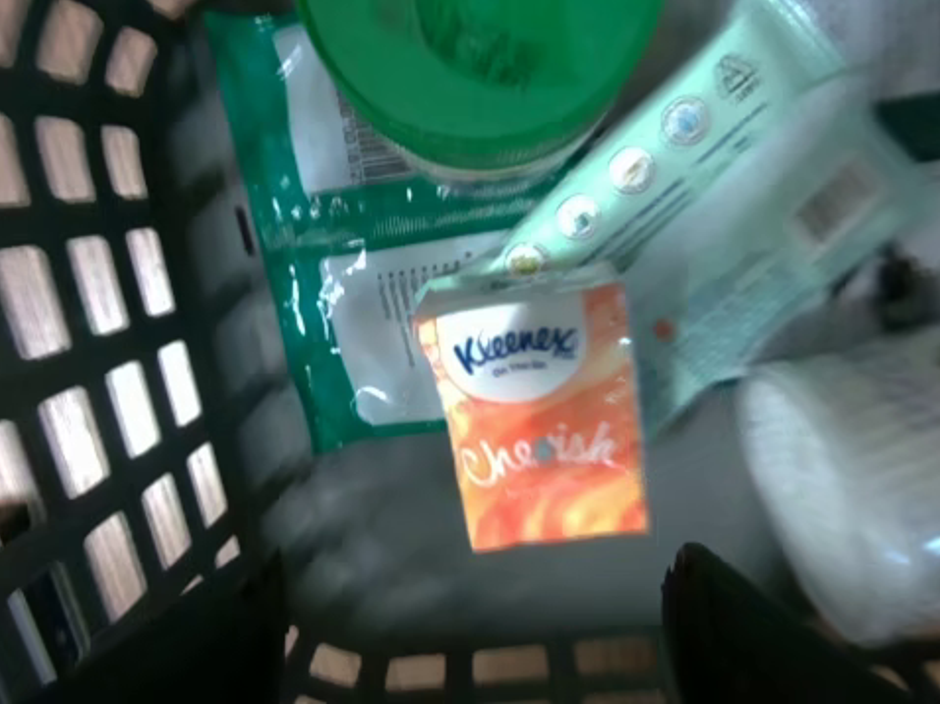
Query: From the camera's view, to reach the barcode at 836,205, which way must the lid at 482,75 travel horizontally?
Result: Right.
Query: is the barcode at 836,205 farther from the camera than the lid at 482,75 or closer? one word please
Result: Farther.
